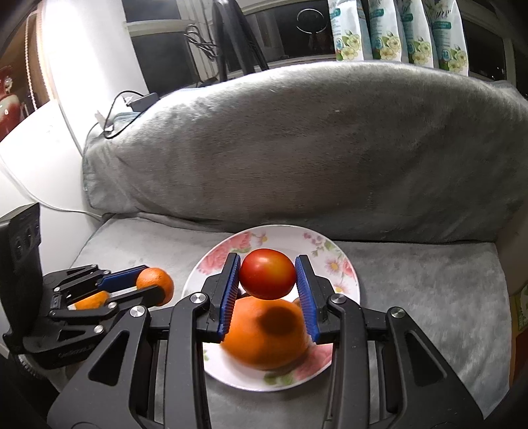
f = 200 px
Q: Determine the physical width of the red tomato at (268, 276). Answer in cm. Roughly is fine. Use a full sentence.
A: The red tomato at (268, 276) is roughly 3 cm across.
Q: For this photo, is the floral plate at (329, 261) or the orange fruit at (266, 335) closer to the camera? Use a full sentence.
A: The floral plate at (329, 261) and the orange fruit at (266, 335) differ in depth, and the closer of them is the orange fruit.
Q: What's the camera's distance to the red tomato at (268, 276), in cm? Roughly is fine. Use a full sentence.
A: Looking through the camera, the red tomato at (268, 276) is about 11 cm away.
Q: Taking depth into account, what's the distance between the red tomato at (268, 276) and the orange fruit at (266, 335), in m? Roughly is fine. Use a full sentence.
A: The vector from the red tomato at (268, 276) to the orange fruit at (266, 335) has a length of 0.05 m.
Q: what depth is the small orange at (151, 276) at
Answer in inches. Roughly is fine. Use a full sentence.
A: The distance from the camera to the small orange at (151, 276) is 6 in.
